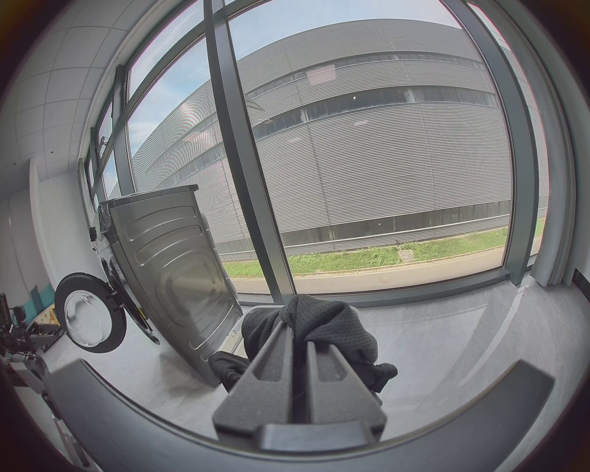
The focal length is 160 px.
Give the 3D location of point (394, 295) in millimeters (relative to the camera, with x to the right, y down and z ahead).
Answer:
(549, 330, 767)

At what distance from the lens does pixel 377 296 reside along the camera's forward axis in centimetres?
80.4

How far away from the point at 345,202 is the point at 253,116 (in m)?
0.62

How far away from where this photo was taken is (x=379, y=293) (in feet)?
2.69

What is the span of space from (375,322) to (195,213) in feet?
3.25

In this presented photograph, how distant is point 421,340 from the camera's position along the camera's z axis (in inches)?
19.95

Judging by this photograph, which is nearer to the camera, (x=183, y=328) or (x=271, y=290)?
(x=183, y=328)

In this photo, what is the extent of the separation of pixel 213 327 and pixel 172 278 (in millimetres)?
286

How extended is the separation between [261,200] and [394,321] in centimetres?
90.1

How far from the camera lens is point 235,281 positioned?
1.16 meters

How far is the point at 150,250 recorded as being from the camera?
0.41 m

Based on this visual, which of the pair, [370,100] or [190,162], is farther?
[190,162]

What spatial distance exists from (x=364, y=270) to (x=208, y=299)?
785 millimetres

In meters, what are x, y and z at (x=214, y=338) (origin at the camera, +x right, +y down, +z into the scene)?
(-0.352, 0.448, 0.580)

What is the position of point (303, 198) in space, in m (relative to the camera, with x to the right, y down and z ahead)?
(0.040, -0.183, 0.776)

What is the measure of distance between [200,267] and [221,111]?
0.70 metres

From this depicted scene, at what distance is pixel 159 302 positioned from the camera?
404 millimetres

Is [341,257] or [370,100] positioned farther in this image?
[341,257]

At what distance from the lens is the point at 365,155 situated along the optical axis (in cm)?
62.1

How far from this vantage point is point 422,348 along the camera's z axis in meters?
0.47

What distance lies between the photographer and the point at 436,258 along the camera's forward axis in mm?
686
